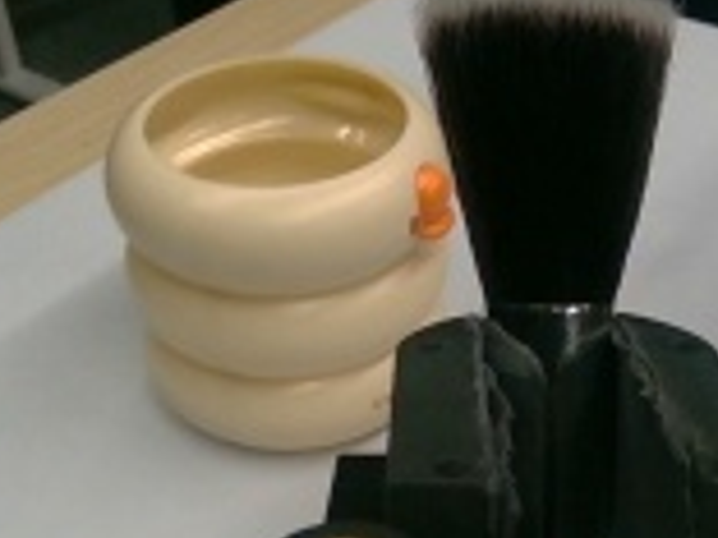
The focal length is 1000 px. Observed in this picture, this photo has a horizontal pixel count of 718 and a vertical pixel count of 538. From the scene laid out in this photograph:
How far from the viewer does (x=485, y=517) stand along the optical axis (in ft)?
0.224

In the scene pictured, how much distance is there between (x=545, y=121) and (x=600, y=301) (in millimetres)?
17

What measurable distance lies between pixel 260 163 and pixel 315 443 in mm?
98

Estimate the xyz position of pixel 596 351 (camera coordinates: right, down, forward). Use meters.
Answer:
(0.021, 0.007, 0.088)

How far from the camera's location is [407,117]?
1.011 ft

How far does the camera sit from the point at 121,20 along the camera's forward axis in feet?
6.903

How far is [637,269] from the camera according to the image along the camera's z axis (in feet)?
1.313

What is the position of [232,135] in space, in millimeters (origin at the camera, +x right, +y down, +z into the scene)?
(-42, -45, 350)

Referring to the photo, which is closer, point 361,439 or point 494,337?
point 494,337

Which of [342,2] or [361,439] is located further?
[342,2]

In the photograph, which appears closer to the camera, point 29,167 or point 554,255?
point 554,255

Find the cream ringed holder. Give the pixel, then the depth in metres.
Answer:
[278, 250], 0.275 metres

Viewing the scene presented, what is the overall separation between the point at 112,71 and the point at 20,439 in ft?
0.992

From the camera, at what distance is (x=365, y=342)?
0.992ft

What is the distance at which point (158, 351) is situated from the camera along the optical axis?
32.7 centimetres

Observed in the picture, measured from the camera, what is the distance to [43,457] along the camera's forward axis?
33.4 cm

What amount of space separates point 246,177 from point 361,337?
8.0 centimetres

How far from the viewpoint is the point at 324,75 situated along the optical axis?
335mm
